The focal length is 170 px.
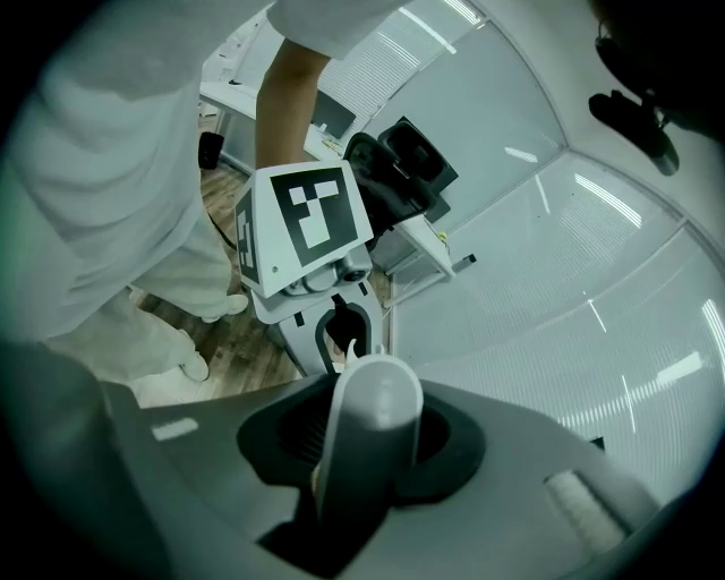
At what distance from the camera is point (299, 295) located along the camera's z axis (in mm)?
117

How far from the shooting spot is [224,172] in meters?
1.150

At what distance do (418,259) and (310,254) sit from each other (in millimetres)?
1873

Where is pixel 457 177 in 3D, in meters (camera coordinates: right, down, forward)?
(0.723, -0.869, 1.077)

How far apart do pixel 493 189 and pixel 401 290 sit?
1322 millimetres

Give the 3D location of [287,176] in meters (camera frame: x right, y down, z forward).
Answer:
(-0.041, -0.062, 0.078)

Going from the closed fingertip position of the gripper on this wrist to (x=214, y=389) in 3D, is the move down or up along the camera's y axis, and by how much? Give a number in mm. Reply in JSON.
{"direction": "down", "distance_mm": 427}

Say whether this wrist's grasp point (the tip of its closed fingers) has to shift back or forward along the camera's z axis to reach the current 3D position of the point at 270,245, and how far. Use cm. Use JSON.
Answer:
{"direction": "back", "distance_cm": 2.8}

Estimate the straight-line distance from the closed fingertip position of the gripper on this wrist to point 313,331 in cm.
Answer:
4.3

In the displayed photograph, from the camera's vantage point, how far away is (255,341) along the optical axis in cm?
85.7

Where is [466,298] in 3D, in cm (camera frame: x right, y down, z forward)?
(74.0, 5.8, 111.9)

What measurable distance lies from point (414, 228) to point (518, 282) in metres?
0.763

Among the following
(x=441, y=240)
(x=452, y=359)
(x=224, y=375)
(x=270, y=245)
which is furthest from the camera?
(x=441, y=240)

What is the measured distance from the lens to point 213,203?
0.989 m

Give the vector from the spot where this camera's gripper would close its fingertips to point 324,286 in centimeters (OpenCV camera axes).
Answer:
(-2.1, -5.6, 1.5)

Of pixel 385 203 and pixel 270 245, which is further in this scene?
pixel 385 203

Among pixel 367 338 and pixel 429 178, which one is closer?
pixel 367 338

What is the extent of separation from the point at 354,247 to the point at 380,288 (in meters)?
1.714

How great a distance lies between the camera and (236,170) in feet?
4.101

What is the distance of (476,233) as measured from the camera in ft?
4.216

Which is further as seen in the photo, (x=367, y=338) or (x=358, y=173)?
(x=358, y=173)

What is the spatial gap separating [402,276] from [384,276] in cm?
21.4

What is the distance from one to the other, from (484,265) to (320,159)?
1277 mm

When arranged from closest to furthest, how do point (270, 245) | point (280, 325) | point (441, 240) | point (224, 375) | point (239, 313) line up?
point (270, 245) → point (280, 325) → point (224, 375) → point (239, 313) → point (441, 240)

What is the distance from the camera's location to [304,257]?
0.304 ft

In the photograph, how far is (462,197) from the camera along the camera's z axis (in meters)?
1.295

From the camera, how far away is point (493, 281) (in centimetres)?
99.5
